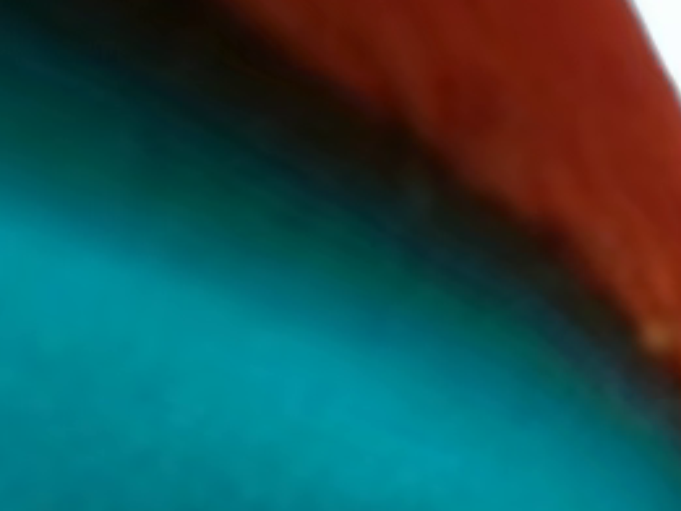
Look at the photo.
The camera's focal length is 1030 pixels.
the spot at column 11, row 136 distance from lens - 53 mm
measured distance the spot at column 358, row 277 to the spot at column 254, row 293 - 6 mm
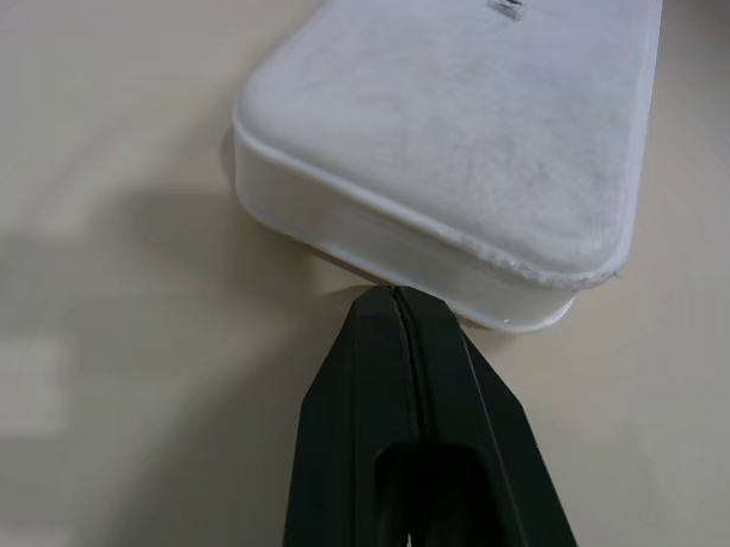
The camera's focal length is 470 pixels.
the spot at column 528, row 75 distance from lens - 101 mm
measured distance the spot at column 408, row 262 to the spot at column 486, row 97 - 38 mm
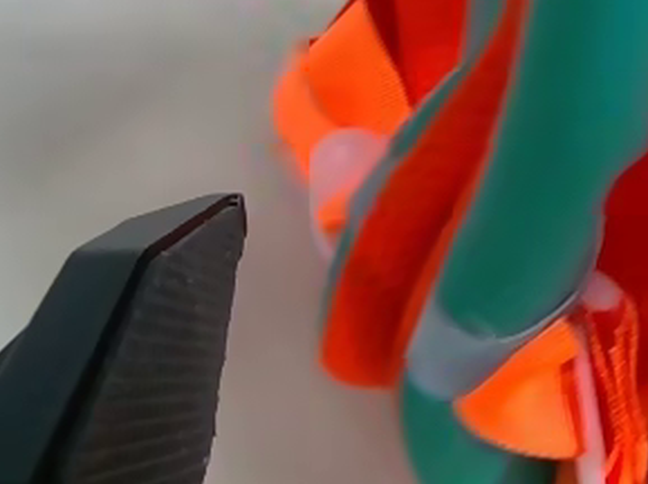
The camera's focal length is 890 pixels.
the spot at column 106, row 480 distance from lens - 69 mm
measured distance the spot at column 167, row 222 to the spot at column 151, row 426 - 22 mm
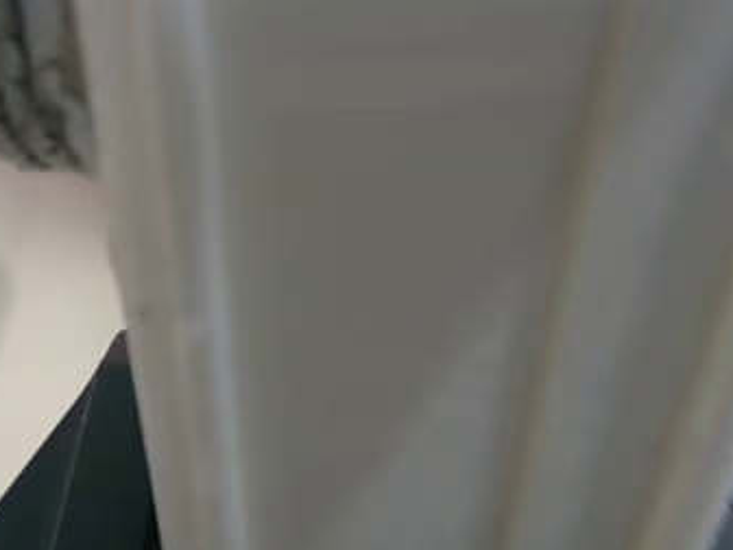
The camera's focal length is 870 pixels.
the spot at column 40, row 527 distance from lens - 61 mm
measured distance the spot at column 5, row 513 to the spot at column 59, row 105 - 31 mm
